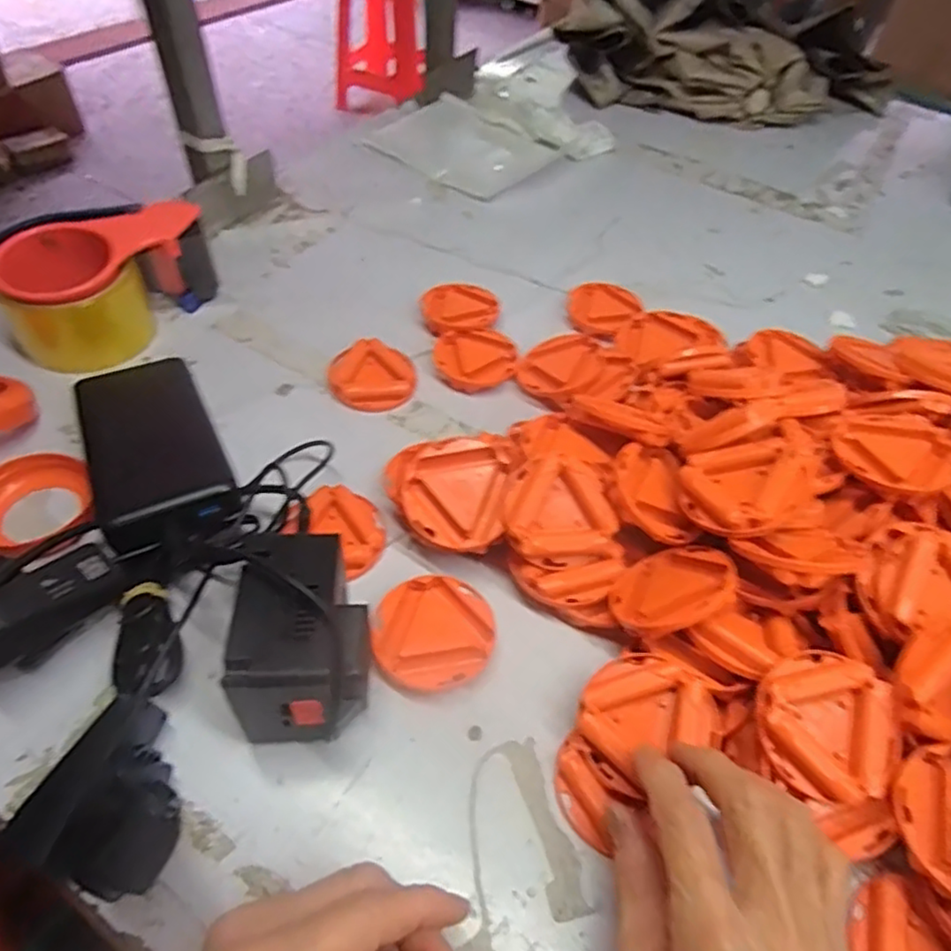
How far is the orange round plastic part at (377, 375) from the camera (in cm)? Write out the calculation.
Edge pixels: (326, 376), (416, 376)
True size ≈ 6.6 cm
Apparent size = 416 − 326 = 90 px
Focal length ≈ 640 px
Depth = focal length × true size ÷ apparent size = 640 × 6.6 ÷ 90 = 46.9 cm
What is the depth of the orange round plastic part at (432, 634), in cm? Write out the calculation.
Edge pixels: (370, 634), (495, 634)
True size ≈ 6.7 cm
Apparent size = 495 − 370 = 125 px
Depth = focal length × true size ÷ apparent size = 640 × 6.7 ÷ 125 = 34.3 cm
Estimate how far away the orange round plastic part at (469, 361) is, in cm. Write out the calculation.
Edge pixels: (432, 358), (518, 358)
True size ≈ 6.6 cm
Apparent size = 518 − 432 = 86 px
Depth = focal length × true size ÷ apparent size = 640 × 6.6 ÷ 86 = 49.1 cm
